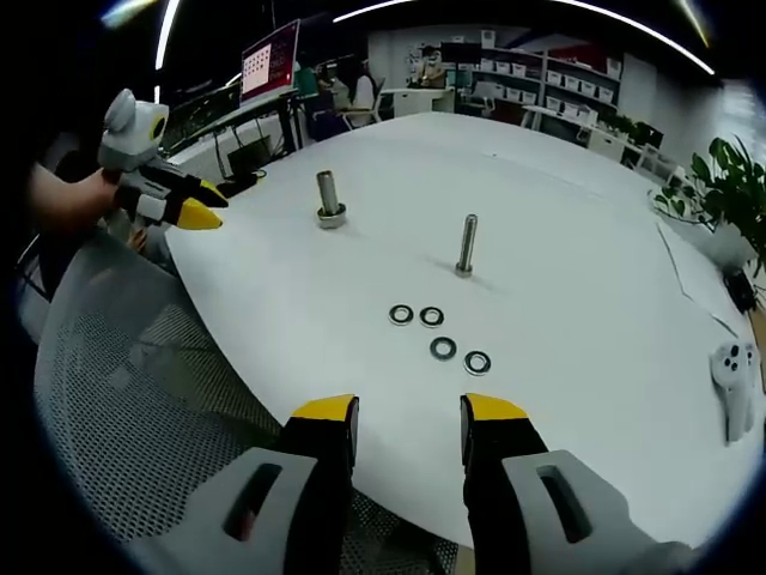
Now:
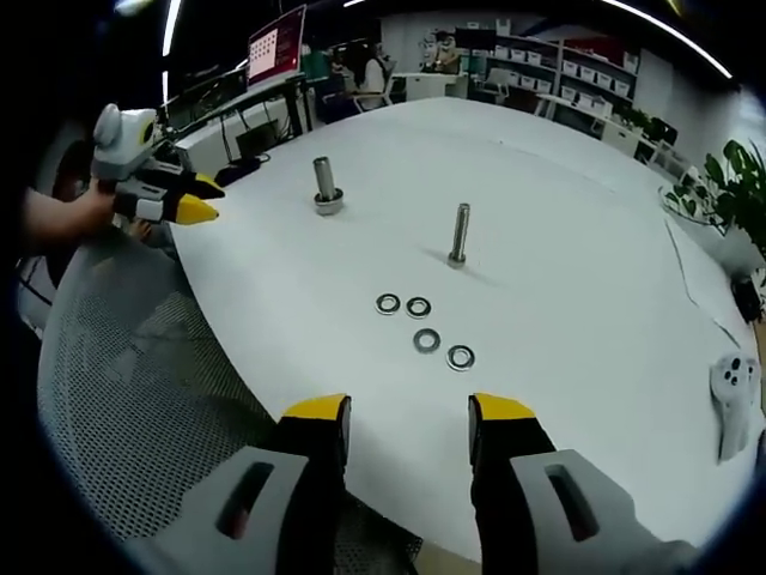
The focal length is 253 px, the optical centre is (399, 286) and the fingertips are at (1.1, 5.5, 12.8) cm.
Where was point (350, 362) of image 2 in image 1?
[364, 372]
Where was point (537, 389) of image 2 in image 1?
[544, 391]
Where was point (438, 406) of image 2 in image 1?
[444, 411]
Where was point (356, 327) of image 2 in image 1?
[369, 338]
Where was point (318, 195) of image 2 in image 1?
[322, 210]
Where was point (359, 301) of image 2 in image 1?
[368, 313]
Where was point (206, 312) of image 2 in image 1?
[208, 321]
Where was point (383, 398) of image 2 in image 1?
[393, 405]
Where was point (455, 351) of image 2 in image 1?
[472, 357]
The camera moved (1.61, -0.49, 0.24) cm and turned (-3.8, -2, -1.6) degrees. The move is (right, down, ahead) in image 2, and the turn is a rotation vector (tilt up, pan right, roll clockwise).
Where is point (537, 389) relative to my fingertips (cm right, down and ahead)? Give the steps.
In image 1: (544, 391)
Lens distortion: too large to triangulate
Depth by eye ≈ 14.6 cm
Right of the camera ≈ 9.6 cm
Down from the camera ≈ 7.2 cm
Offset = (right, down, depth) − fingertips = (9.6, 7.2, 14.6) − (1.1, 5.5, 12.8) = (8.5, 1.7, 1.8) cm
Between the fingers? no
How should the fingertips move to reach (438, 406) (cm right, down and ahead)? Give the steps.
In image 1: (444, 411)
Lens distortion: too large to triangulate
Depth by eye ≈ 14.7 cm
Right of the camera ≈ 2.5 cm
Down from the camera ≈ 7.7 cm
Offset = (right, down, depth) − fingertips = (2.5, 7.7, 14.7) − (1.1, 5.5, 12.8) = (1.4, 2.2, 1.9) cm
Between the fingers? no
